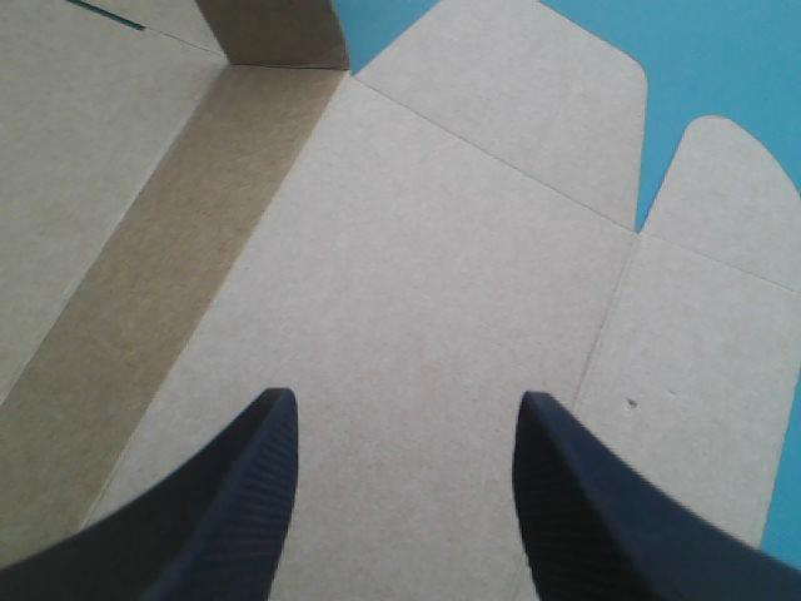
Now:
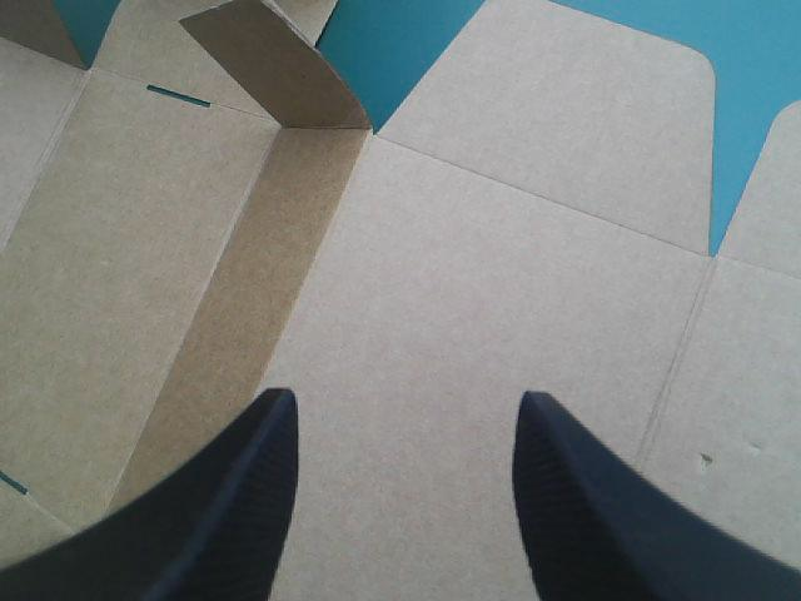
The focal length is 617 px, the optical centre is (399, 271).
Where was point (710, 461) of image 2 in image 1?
[634, 405]
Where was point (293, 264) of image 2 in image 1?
[248, 194]
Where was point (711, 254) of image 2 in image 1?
[636, 230]
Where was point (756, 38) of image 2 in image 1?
[673, 61]
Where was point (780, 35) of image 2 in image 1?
[691, 63]
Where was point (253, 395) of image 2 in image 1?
[200, 321]
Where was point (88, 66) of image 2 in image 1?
out of view
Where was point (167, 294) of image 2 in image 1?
[71, 220]
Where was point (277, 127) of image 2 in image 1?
[224, 63]
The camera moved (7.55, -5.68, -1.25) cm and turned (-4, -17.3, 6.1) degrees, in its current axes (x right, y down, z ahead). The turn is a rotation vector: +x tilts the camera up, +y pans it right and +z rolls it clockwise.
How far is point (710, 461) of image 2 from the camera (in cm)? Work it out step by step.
Match in image 1: (634, 405)
Lens distortion: small
Corrected for the turn = (634, 405) rotated by (4, 17.3, -6.1) degrees = (892, 340)
Shift in x = 892 - 710 = 182 px
Pixels from centre = 892 - 399 = 493 px
Depth = (focal length * move right - pixels from centre * move ahead) / shift = (617 * 7.55 - 493 * (-1.25)) / 182 = (4658.35 - (-616.25)) / 182 = 5274.6 / 182 = 29.0 cm
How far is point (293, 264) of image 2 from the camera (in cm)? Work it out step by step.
Match in image 1: (248, 194)
Lens distortion: small
Corrected for the turn = (248, 194) rotated by (4, 17.3, -6.1) degrees = (427, 159)
Shift in x = 427 - 293 = 134 px
Pixels from centre = 427 - 399 = 28 px
Depth = (focal length * move right - pixels from centre * move ahead) / shift = (617 * 7.55 - 28 * (-1.25)) / 134 = (4658.35 - (-35)) / 134 = 4693.35 / 134 = 35.0 cm
